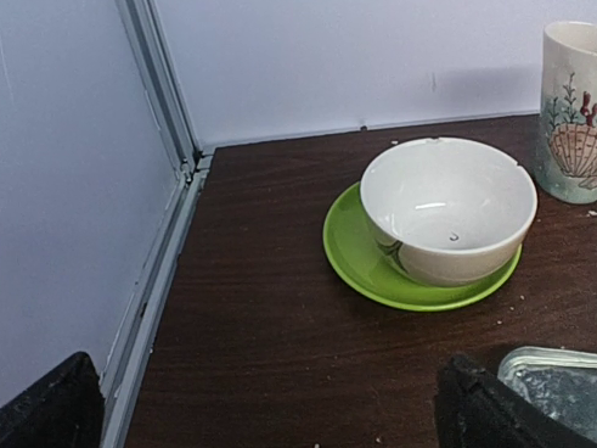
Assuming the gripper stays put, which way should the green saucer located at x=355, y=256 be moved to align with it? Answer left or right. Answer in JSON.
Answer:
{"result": "left"}
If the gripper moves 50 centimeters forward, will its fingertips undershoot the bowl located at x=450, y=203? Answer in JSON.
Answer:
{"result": false}
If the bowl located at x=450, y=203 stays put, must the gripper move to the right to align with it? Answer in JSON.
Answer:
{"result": true}
